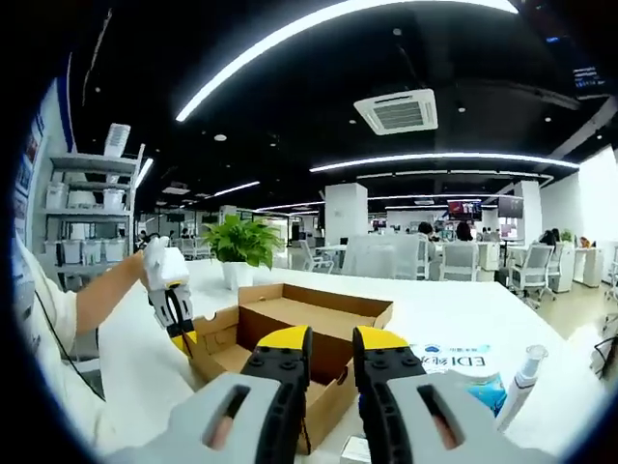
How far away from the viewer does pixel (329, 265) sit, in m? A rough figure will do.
3.26 metres
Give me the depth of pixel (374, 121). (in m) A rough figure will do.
2.36 metres
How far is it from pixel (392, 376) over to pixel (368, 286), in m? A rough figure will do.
0.89 metres
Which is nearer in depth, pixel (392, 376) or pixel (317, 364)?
Pixel (392, 376)
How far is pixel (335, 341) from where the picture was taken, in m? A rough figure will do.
0.28 metres
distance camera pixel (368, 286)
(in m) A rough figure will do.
0.92 metres
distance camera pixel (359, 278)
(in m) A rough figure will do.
1.08 metres
